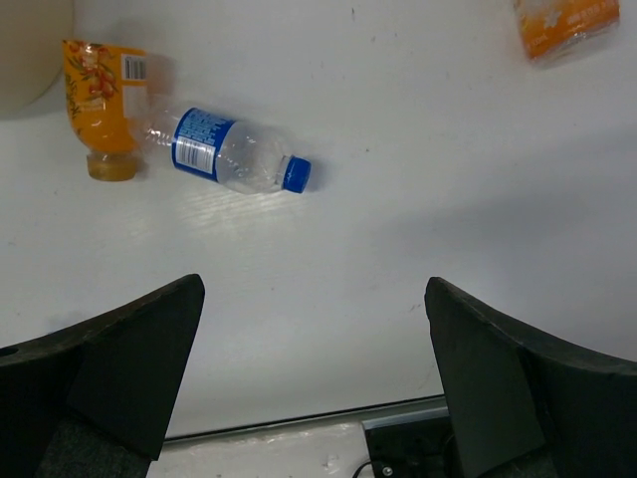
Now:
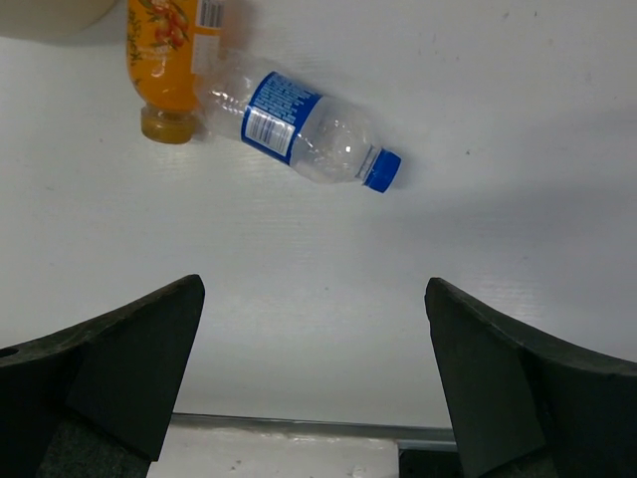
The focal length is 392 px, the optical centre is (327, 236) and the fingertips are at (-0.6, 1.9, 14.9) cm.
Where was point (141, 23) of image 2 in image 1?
[76, 82]
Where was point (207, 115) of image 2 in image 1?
[146, 152]
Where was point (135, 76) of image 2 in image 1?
[77, 126]
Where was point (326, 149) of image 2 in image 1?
[245, 162]
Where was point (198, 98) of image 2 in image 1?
[134, 138]
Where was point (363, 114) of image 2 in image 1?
[273, 132]
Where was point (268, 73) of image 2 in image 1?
[189, 109]
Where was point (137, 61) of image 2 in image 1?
[77, 114]
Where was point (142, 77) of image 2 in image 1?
[83, 127]
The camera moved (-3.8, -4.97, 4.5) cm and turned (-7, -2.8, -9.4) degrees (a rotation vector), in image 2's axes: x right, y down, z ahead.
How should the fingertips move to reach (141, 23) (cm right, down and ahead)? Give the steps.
In image 1: (76, 82)
Lens distortion: small
With the camera's turn undone = (76, 82) rotated by (7, 2.8, 9.4) degrees = (120, -11)
Disparity in y = -11 - 23 = -34 px
Pixels from centre = -11 - 236 = -247 px
Depth = (focal length × move down - pixels from centre × move ahead) / disparity = (392 × (-4.97) - (-247) × 4.5) / (-34) = (-1948.24 - (-1111.5)) / (-34) = -836.74 / (-34) = 24.6 cm
Right of the camera ≈ -11.9 cm
Down from the camera ≈ -13.5 cm
Offset = (right, down, depth) - fingertips = (-11.9, -13.5, 24.6) - (-0.6, 1.9, 14.9) = (-11.3, -15.4, 9.7) cm
If I closed now, would that point be between the fingertips? no
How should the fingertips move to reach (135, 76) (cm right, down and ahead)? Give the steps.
In image 1: (77, 126)
Lens distortion: small
With the camera's turn undone = (77, 126) rotated by (7, 2.8, 9.4) degrees = (117, 37)
Disparity in y = 37 - 76 = -39 px
Pixels from centre = 37 - 236 = -199 px
Depth = (focal length × move down - pixels from centre × move ahead) / disparity = (392 × (-4.97) - (-199) × 4.5) / (-39) = (-1948.24 - (-895.5)) / (-39) = -1052.74 / (-39) = 27.0 cm
Right of the camera ≈ -13.3 cm
Down from the camera ≈ -11.1 cm
Offset = (right, down, depth) - fingertips = (-13.3, -11.1, 27.0) - (-0.6, 1.9, 14.9) = (-12.7, -13.0, 12.1) cm
If I closed now, would that point be between the fingertips? no
